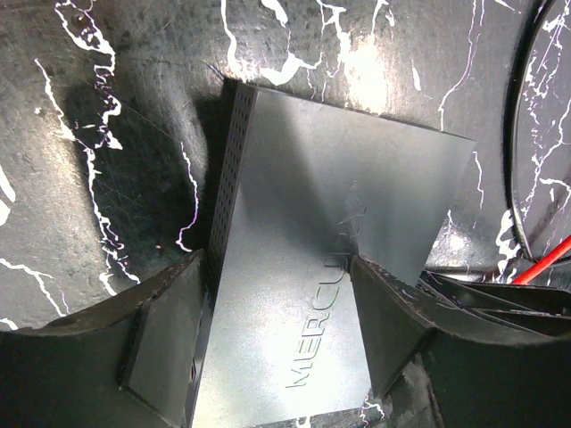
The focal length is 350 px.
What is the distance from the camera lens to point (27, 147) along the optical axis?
0.369 ft

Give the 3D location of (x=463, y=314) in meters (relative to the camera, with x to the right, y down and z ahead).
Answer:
(0.044, 0.024, 0.085)

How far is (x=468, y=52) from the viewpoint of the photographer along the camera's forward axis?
155 mm

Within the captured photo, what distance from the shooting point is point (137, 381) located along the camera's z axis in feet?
0.244

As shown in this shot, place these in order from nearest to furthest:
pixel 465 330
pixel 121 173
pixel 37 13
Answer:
pixel 465 330, pixel 37 13, pixel 121 173

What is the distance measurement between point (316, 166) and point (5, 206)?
4.23 inches

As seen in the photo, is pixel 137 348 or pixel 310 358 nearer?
pixel 137 348

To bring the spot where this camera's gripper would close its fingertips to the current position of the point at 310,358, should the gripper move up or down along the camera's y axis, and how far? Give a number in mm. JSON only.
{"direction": "down", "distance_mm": 48}

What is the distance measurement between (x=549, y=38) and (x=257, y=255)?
175 mm

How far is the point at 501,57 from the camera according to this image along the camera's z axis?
0.532 ft

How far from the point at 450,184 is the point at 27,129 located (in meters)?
0.160

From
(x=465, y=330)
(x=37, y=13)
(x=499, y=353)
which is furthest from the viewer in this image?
(x=37, y=13)

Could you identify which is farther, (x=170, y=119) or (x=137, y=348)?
(x=170, y=119)

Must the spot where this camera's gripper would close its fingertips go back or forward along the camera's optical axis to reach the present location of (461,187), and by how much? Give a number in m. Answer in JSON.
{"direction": "forward", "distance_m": 0.040}

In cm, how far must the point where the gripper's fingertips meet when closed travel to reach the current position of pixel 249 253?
2.5

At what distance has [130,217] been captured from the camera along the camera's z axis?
134 mm

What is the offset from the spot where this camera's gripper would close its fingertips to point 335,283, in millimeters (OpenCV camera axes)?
(23, 10, 1)

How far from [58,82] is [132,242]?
6.1 cm

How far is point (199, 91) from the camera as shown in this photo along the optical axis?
123mm

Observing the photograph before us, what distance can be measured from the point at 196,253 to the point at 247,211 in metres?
0.030

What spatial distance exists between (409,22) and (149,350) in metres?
0.149

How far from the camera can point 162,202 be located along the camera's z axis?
136 millimetres

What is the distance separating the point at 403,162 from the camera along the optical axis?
0.137 m

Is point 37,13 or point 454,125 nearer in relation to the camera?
point 37,13

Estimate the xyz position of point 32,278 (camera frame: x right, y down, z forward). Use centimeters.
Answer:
(-9.7, 2.3, 13.1)

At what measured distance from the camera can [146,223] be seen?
13.7 centimetres

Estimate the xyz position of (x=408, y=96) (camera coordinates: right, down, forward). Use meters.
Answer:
(0.054, -0.053, 0.153)
